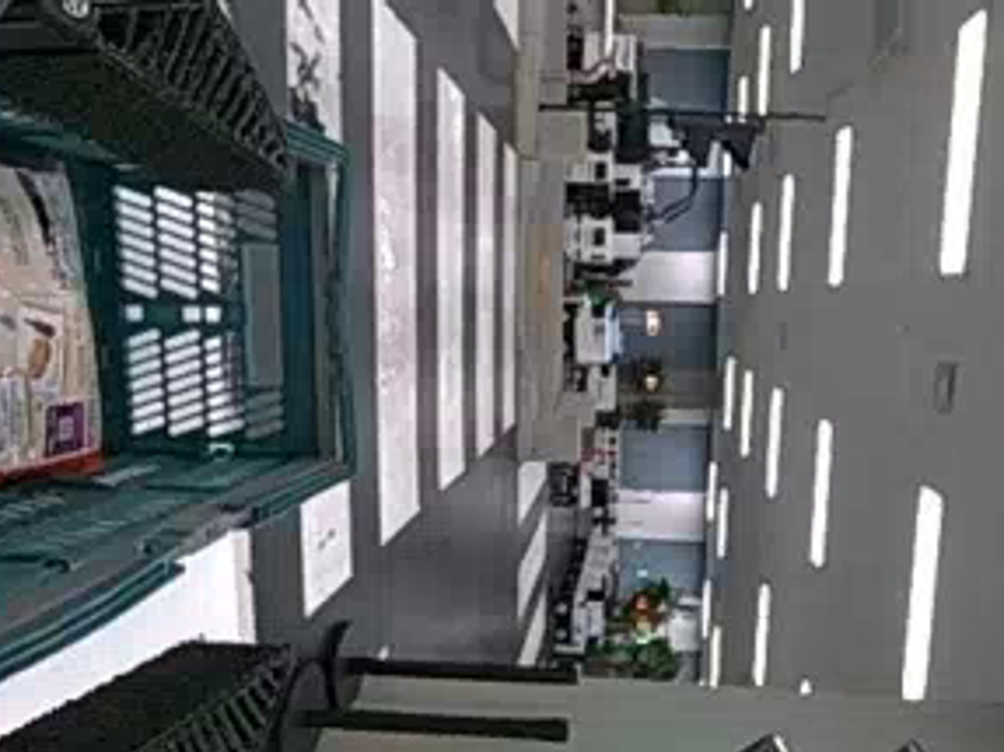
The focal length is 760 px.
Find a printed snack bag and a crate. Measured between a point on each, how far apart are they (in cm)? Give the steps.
Printed snack bag: at (22, 348), depth ≈ 34.9 cm
Crate: at (211, 264), depth ≈ 46.9 cm
Gap in the image plane ≈ 7.0 cm
Depth gap = 46.9 - 34.9 = 12.0 cm
Distance = √(gap in the image plane² + depth gap²) = √(7.0² + 12.0²) = 13.9 cm
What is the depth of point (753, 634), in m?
9.445
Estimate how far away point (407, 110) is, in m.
3.380
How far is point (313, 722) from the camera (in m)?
2.415
